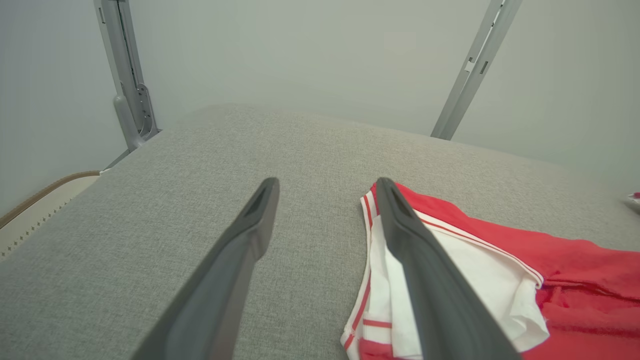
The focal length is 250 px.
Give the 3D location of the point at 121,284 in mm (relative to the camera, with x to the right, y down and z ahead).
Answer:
(-155, 88, 181)

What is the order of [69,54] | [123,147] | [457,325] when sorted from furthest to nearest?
[123,147] → [69,54] → [457,325]

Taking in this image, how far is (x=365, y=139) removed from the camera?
1.379ft

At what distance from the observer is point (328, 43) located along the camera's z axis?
66.4 cm

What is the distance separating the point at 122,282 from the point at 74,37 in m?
0.63

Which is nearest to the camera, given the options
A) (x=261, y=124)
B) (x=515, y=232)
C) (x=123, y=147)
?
(x=515, y=232)

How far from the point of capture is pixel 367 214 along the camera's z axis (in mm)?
259

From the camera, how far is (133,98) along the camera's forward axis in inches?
29.30

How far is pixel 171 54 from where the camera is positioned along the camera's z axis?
0.71 metres

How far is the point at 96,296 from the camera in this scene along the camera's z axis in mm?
172

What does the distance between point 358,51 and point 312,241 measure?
0.60 metres

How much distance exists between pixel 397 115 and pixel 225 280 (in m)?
0.78

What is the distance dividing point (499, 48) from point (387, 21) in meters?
0.32

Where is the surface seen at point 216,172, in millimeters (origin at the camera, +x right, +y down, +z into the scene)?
(-126, 1, 294)

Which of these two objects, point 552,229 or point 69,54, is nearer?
point 552,229

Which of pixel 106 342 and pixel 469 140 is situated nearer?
pixel 106 342

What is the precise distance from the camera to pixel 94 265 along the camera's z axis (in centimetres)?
18.9

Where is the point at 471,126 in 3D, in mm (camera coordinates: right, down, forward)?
(486, -146, 771)

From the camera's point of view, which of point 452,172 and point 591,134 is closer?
point 452,172

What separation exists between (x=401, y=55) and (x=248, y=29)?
42.7 cm

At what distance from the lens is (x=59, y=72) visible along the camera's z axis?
477mm

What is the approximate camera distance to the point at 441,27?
61.8 cm

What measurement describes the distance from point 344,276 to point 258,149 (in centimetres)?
21.1
